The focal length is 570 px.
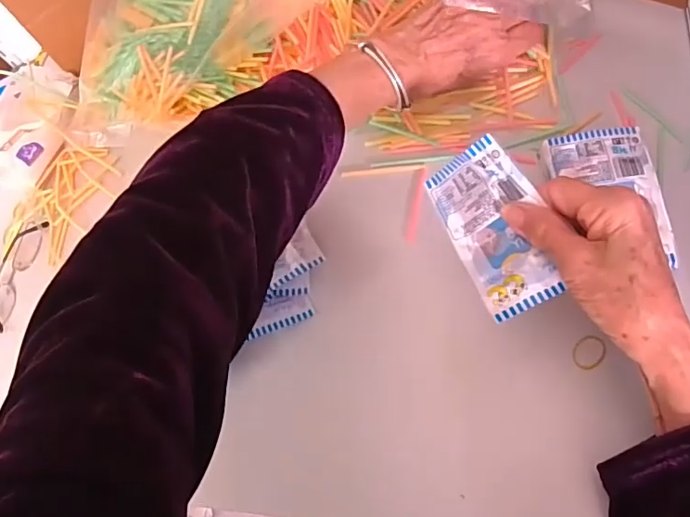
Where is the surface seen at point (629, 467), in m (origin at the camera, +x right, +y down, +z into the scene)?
(0.152, 0.109, 0.262)

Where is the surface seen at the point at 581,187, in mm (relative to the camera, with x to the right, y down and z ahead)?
(123, -41, 283)

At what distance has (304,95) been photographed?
314mm

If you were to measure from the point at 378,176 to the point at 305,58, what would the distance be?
0.127 meters

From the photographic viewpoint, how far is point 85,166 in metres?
0.543

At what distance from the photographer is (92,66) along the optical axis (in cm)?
48.6

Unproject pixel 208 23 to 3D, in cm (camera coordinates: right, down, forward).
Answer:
(-11.8, -20.3, 44.9)

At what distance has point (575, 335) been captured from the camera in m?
0.338

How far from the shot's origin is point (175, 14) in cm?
44.4

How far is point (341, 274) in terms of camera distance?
402 mm

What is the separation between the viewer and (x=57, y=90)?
558 mm

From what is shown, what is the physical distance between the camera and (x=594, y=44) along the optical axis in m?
0.422

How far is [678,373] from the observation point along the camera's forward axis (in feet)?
0.781

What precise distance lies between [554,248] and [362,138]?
203 millimetres

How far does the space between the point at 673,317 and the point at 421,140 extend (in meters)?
0.238
